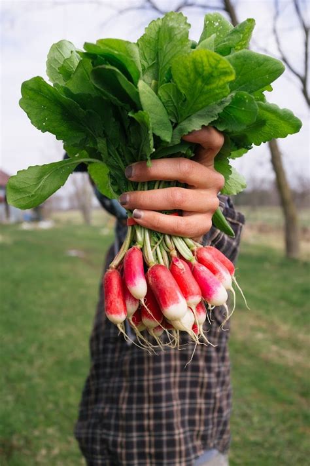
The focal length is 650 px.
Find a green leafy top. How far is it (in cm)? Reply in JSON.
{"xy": [151, 103], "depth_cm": 53.8}
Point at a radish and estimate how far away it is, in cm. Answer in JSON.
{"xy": [216, 270], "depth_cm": 59.9}
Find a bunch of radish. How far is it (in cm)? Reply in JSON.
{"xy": [166, 286], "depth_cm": 56.8}
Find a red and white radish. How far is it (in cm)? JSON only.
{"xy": [225, 264], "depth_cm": 62.3}
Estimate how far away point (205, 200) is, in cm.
58.2
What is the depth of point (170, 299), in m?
0.565
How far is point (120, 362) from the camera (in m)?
0.808
